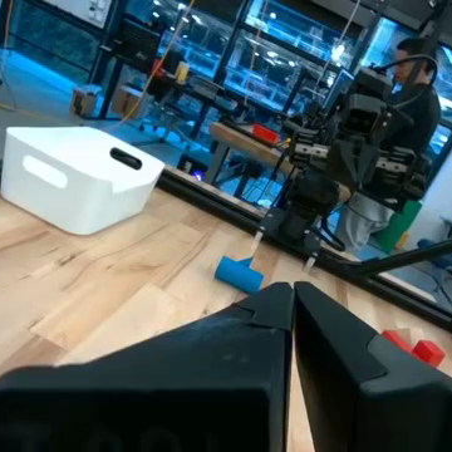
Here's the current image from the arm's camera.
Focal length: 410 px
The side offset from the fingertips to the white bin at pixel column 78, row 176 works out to 208 millimeters left.
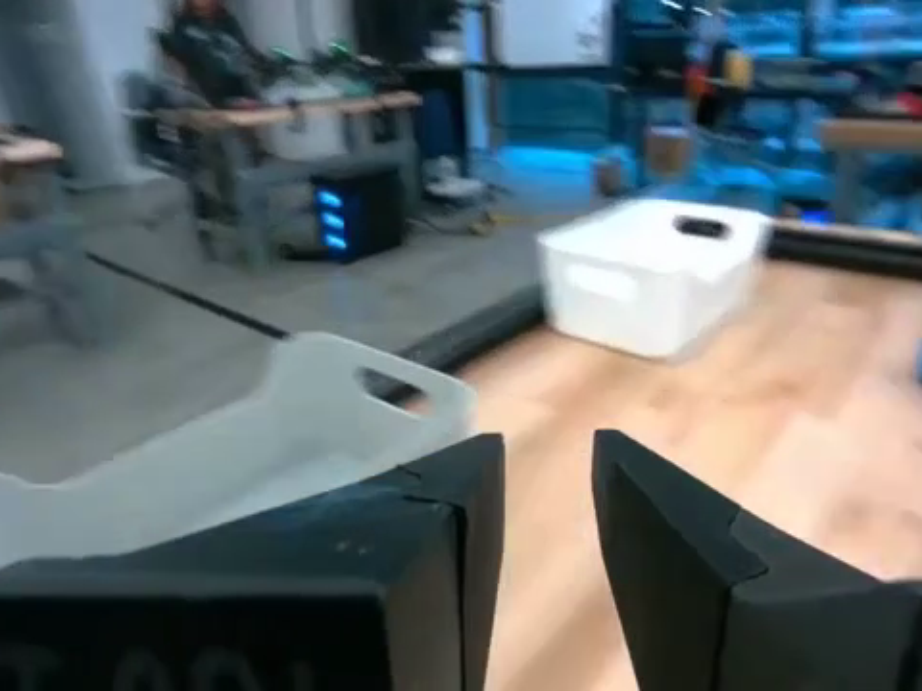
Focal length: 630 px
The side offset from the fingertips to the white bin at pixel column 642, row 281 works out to 105 millimeters right.
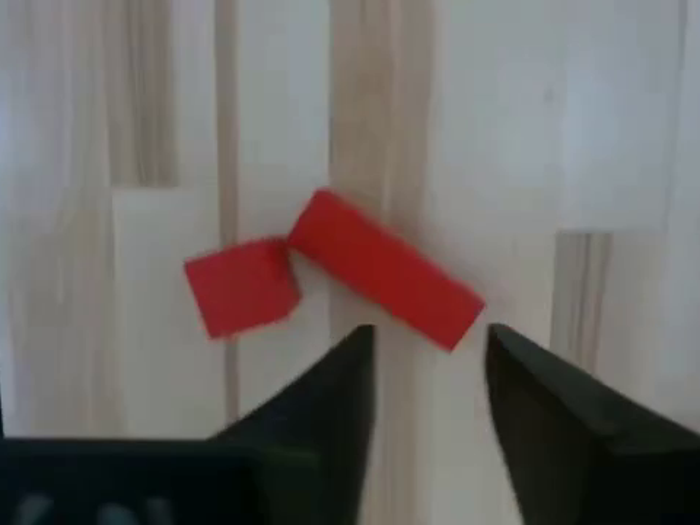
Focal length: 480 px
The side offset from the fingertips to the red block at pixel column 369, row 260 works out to 17 millimeters left.
